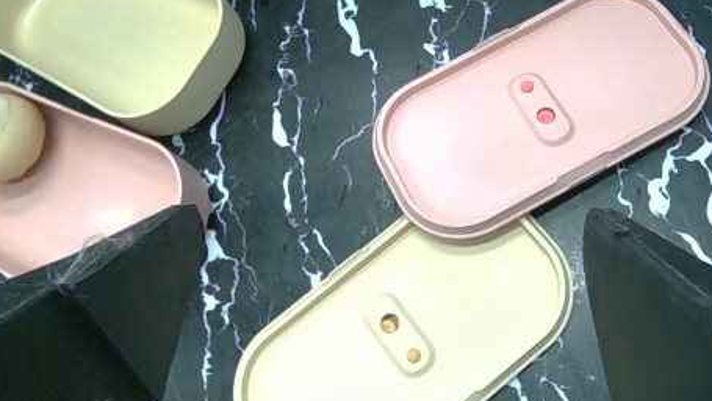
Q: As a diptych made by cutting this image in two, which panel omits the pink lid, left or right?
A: left
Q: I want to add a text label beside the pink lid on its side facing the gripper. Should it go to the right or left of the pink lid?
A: left
